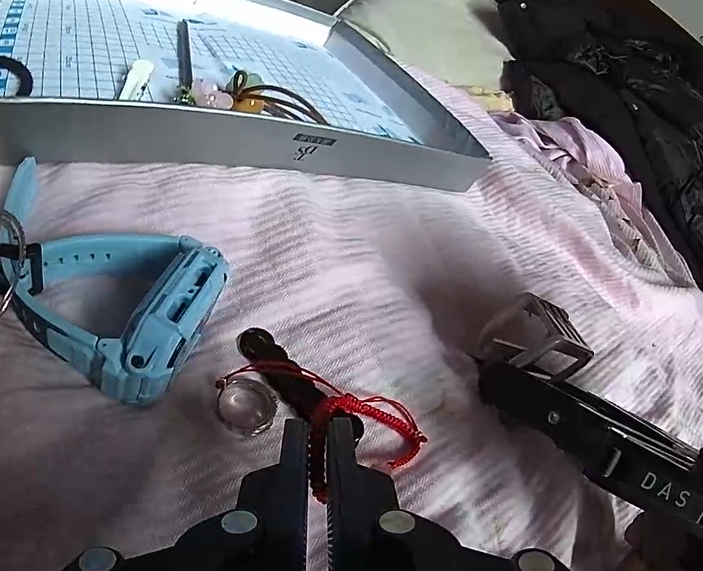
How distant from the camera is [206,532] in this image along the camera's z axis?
65mm

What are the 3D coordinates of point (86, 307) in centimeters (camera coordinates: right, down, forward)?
(-8.5, 0.6, 12.8)

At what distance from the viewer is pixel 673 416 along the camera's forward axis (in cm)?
24.7

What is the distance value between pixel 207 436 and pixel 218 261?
55 mm

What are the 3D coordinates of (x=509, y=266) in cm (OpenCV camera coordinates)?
(10.2, -1.3, 28.1)

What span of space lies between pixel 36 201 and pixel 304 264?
112 millimetres

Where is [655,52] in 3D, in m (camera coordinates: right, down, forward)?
(0.623, -0.478, 0.679)

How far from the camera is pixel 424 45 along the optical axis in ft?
2.224

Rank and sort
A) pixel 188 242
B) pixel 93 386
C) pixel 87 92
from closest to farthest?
1. pixel 93 386
2. pixel 188 242
3. pixel 87 92

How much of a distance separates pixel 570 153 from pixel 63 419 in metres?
0.672

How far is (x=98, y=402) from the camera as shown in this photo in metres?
0.112

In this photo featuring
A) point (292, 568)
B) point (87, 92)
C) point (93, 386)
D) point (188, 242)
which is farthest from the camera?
point (87, 92)

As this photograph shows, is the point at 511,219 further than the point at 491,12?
No

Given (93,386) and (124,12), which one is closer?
(93,386)

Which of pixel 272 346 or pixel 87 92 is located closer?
pixel 272 346

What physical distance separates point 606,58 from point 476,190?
62.0 centimetres

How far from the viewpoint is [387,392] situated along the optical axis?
17.0cm

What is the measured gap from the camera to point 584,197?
0.423 m

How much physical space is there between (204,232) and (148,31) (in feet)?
0.635

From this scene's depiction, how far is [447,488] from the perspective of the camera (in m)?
0.152

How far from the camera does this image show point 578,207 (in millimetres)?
395

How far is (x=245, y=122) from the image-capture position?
0.179m

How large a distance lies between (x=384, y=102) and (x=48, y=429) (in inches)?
14.40
